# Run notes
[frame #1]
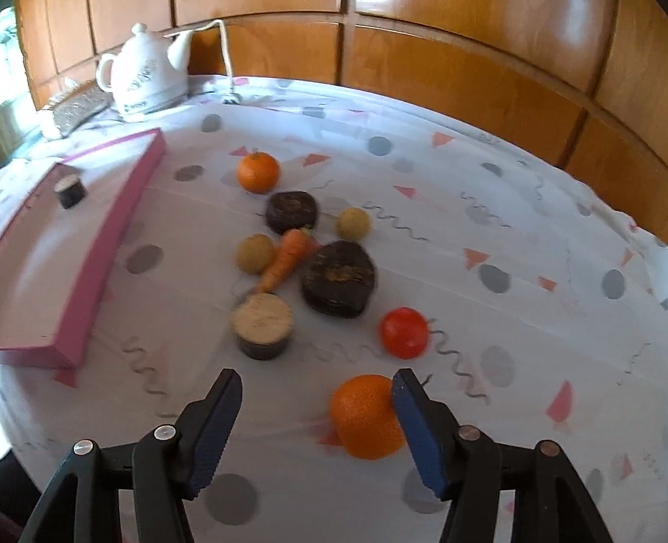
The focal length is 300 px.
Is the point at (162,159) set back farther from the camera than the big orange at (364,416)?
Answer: Yes.
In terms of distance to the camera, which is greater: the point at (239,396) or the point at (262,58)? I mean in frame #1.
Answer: The point at (262,58).
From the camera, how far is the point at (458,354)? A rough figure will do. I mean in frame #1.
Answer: 18 centimetres.
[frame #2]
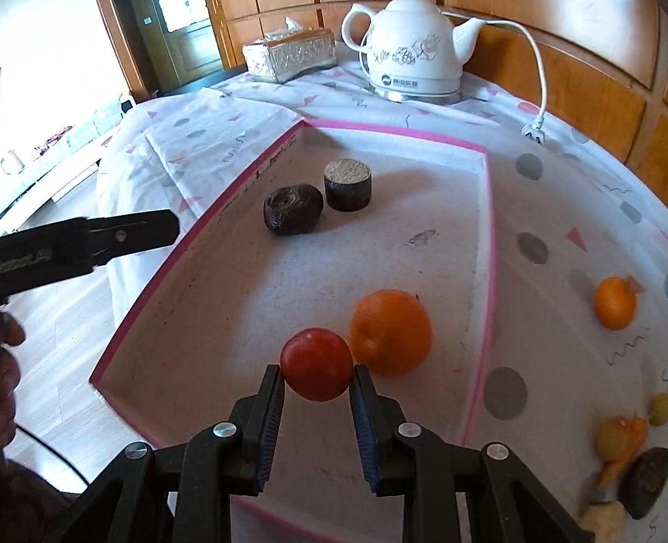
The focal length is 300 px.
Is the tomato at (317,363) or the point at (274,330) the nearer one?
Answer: The tomato at (317,363).
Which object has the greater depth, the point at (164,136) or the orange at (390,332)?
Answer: The point at (164,136).
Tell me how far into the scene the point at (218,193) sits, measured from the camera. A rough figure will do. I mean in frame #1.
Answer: 25 centimetres.
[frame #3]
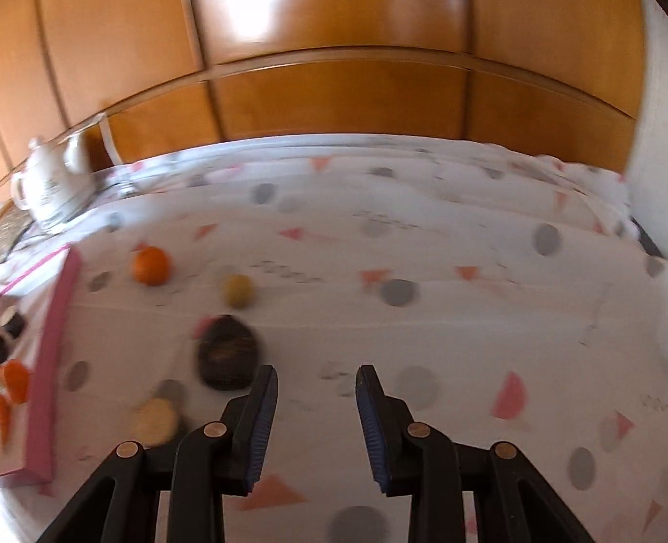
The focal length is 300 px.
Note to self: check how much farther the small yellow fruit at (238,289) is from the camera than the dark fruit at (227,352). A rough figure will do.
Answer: 5 centimetres.
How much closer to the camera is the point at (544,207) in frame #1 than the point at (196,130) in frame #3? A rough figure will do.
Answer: 14 centimetres.
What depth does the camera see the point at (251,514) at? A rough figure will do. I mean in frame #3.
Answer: 11 centimetres.
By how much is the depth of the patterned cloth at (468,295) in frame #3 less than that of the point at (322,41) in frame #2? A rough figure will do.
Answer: 27 centimetres.
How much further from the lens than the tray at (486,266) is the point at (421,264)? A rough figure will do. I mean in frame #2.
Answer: 3 centimetres.
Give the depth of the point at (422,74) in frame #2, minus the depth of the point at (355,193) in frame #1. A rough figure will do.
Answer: 6 centimetres.
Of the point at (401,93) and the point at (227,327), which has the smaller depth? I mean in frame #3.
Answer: The point at (227,327).
